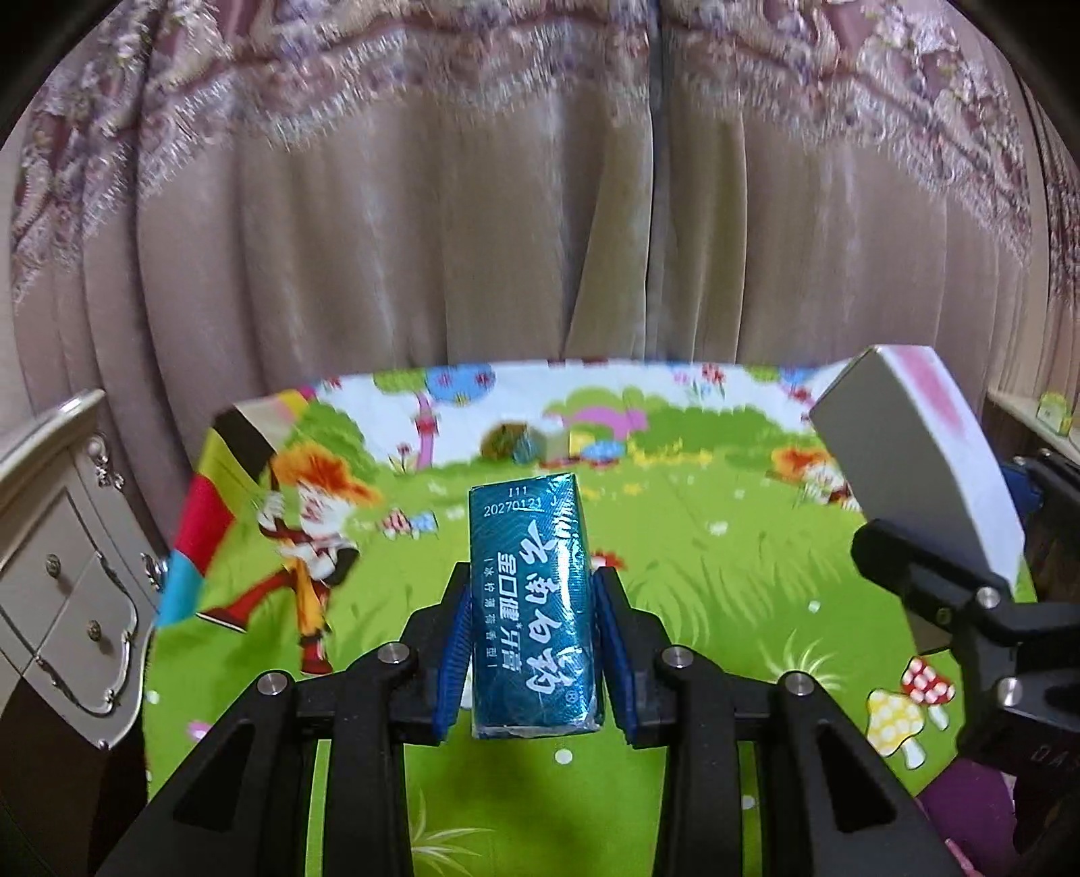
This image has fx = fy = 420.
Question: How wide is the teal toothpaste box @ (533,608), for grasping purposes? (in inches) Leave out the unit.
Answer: 1.2

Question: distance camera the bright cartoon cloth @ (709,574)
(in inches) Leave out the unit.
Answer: 12.5

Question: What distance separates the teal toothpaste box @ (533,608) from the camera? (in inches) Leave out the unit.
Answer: 3.8

